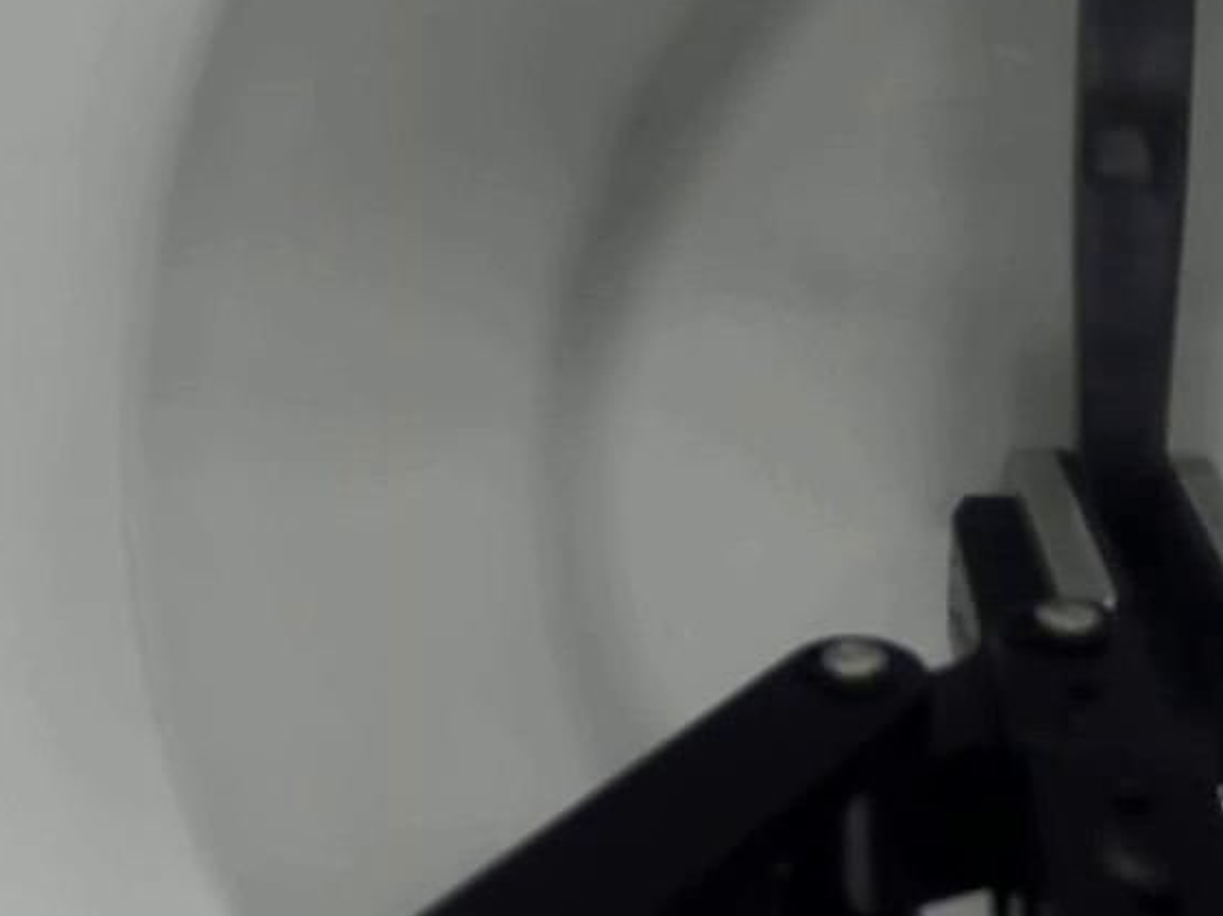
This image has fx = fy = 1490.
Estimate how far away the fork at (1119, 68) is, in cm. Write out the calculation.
Physical size ≈ 1.1 cm
Opposite edges: (1077, 67), (1191, 72)
Size in pixels = sqrt((1191 - 1077)^2 + (72 - 67)^2) = 114 px
Distance from the camera = focal length * physical size / size in pixels = 1490 * 1.1 / 114 = 14.4 cm
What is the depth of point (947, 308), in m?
0.166
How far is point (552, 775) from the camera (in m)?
0.167
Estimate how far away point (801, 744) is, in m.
0.108
